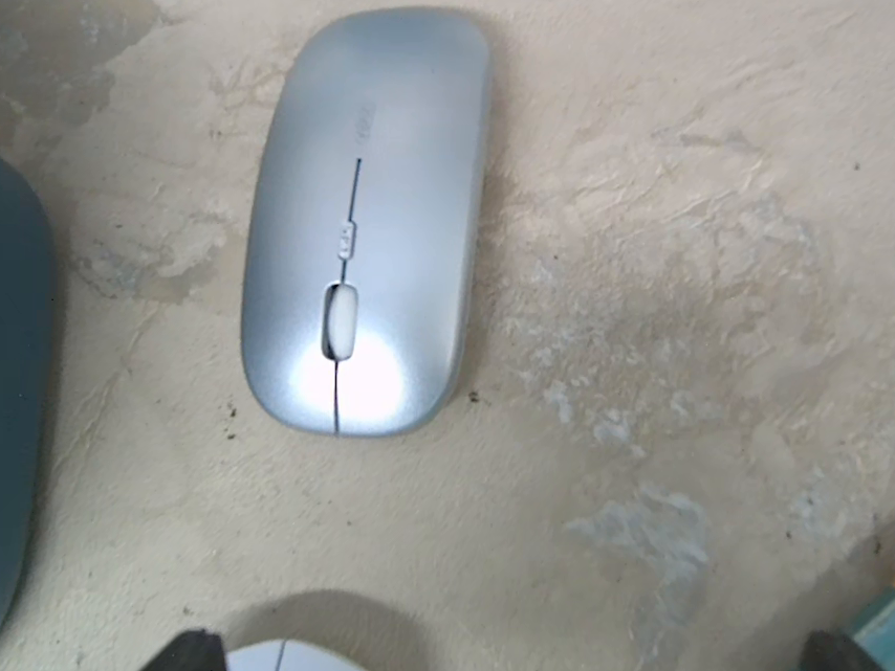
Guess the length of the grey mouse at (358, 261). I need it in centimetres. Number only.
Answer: 10.6
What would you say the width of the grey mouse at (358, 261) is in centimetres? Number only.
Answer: 5.6
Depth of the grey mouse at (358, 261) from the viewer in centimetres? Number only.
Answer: 16.8
